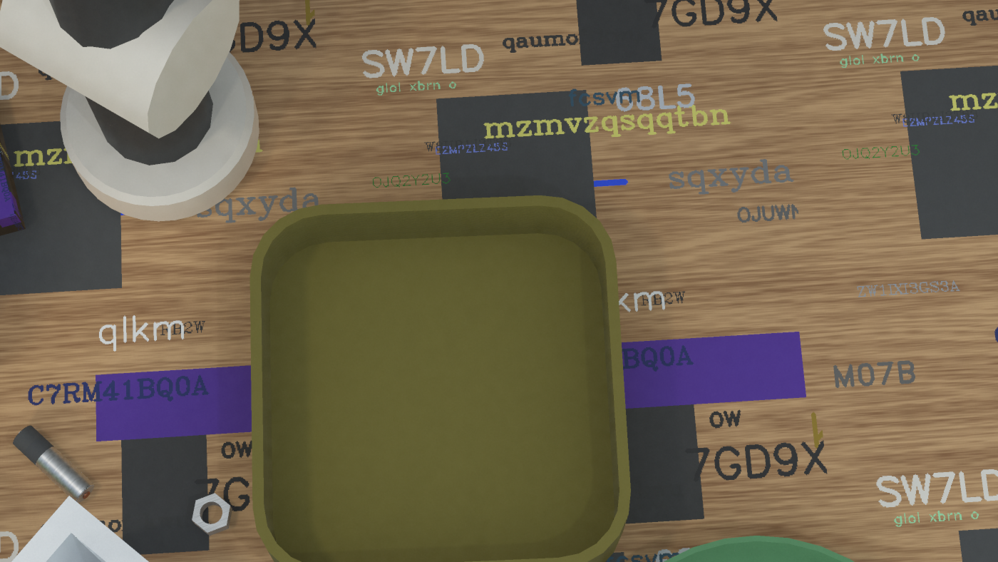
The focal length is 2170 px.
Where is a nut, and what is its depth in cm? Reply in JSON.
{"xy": [205, 504], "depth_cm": 119.1}
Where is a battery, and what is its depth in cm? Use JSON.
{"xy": [53, 463], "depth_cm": 119.0}
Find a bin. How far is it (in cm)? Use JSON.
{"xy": [438, 384], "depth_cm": 121.6}
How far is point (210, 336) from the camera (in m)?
1.227
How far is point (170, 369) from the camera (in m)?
1.221
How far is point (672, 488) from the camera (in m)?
1.202
